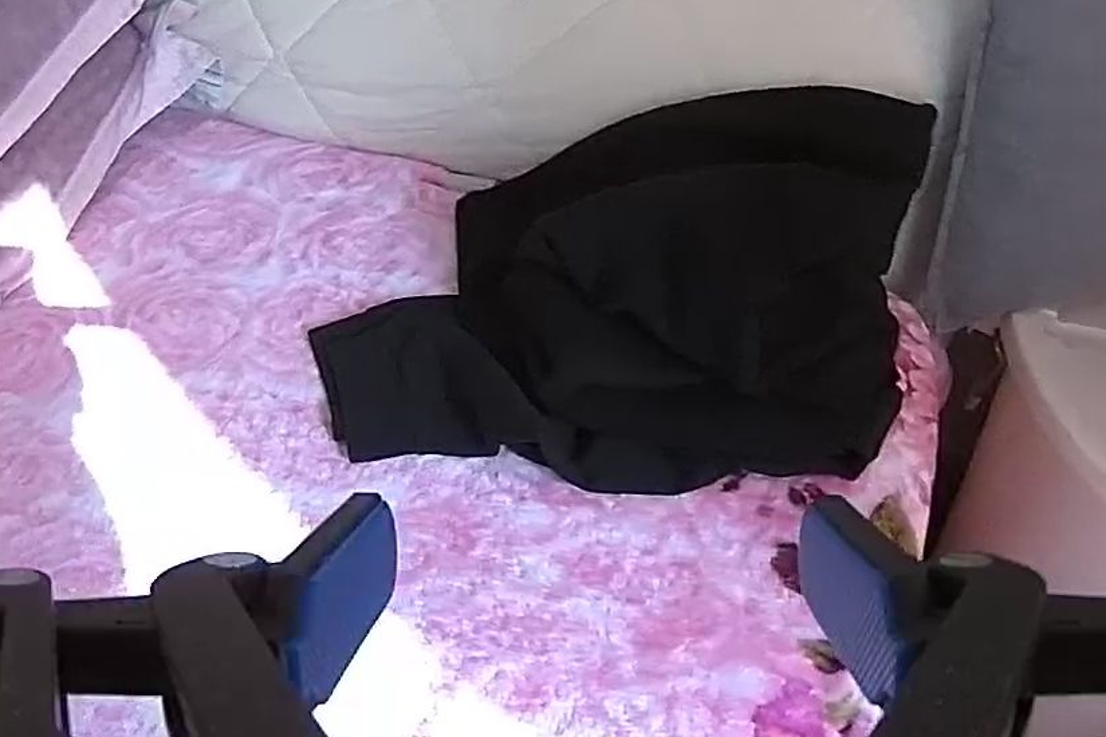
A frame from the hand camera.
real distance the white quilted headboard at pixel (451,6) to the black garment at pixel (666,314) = 0.367m
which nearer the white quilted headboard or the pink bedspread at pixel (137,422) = The pink bedspread
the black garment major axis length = 0.436m
